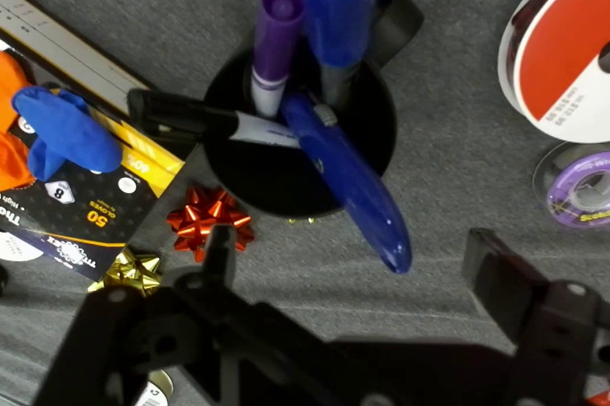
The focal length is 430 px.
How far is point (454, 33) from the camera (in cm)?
24.6
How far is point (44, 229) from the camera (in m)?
0.288
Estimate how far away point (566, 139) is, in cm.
24.4
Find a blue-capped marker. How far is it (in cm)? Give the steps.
Location: (339, 24)
Edges: (310, 46), (367, 46)
Size in pixels = 367 - 310 = 57 px
Actual size ≈ 1.6 cm
Depth = focal length · actual size / size in pixels = 430 · 1.6 / 57 = 12.1 cm
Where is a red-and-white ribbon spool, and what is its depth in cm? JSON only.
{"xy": [573, 71], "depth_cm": 22.4}
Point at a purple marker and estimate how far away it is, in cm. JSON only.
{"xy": [277, 42], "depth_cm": 12.7}
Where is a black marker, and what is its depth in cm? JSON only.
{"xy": [186, 115], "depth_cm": 15.1}
